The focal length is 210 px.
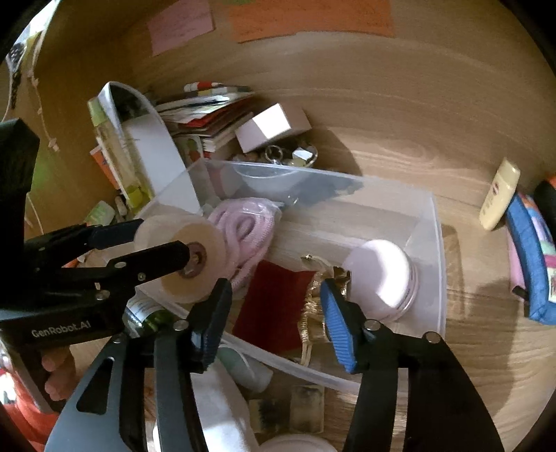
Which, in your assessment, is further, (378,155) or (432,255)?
(378,155)

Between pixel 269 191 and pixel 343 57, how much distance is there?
0.18 m

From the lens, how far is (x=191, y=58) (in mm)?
230

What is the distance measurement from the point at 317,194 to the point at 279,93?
157 millimetres

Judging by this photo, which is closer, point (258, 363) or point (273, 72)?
point (258, 363)

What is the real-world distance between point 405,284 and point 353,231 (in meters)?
0.10

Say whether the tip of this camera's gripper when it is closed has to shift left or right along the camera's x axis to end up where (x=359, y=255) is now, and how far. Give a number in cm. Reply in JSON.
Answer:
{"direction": "right", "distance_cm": 5.8}

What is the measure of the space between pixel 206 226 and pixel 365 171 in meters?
0.23

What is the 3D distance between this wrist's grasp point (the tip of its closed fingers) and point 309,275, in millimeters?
60

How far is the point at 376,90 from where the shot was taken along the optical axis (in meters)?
0.19

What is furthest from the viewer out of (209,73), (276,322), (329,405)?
(209,73)

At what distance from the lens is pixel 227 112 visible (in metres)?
0.22

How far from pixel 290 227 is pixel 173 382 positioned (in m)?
0.20

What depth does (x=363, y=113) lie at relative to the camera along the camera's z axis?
219 mm

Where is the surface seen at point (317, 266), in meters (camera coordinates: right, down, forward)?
(0.038, 0.033, 0.195)

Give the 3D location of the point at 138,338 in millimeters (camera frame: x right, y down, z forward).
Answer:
(-58, 45, 68)

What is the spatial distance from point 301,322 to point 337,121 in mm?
238

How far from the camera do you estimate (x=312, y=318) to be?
0.403ft

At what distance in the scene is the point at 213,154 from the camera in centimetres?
23.0

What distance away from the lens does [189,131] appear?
0.686 feet

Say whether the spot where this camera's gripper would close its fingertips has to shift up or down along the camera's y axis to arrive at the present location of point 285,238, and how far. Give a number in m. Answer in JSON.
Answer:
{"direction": "up", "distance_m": 0.029}

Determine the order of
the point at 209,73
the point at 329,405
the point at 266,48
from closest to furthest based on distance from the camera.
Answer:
the point at 329,405 → the point at 266,48 → the point at 209,73

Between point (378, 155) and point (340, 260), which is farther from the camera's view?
point (378, 155)

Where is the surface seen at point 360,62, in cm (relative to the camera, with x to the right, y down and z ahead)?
(9.6, -19.2, 17.3)

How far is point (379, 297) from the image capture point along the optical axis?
0.396 ft

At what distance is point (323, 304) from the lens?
112mm

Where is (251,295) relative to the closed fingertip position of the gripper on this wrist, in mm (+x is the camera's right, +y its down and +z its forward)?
(-22, 18, 46)
